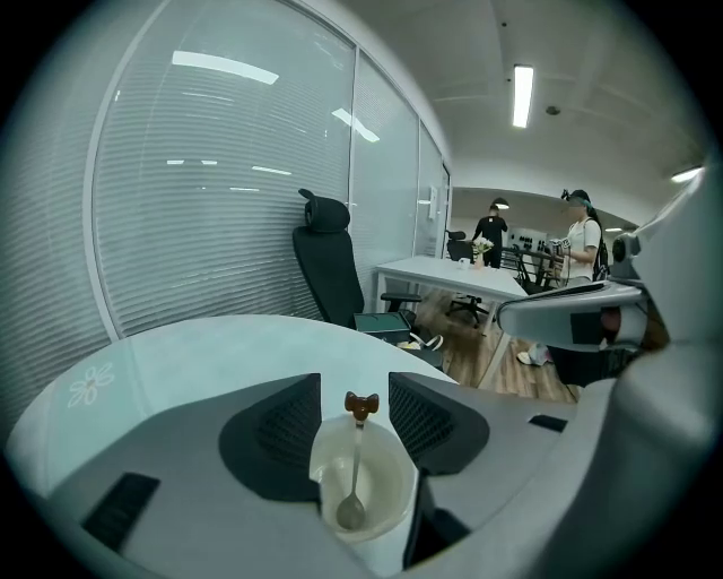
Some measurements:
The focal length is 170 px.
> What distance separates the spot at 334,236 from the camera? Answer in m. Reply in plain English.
The range from the camera to the spot at 334,236 is 0.776 m.
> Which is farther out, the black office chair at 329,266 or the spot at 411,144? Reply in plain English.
Checking the black office chair at 329,266 against the spot at 411,144, the farther from the camera turns out to be the spot at 411,144.
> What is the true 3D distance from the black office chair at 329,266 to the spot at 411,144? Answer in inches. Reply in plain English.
Going straight from the black office chair at 329,266 to the spot at 411,144 covers 65.8 in.
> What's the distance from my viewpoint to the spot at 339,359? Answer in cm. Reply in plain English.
The spot at 339,359 appears at a camera distance of 34.3 cm.
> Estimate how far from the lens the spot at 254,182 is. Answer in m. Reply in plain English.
The camera is separated from the spot at 254,182 by 0.519 m.
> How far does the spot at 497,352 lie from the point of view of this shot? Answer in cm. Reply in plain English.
Along the camera's viewing axis, the spot at 497,352 is 87.3 cm out.
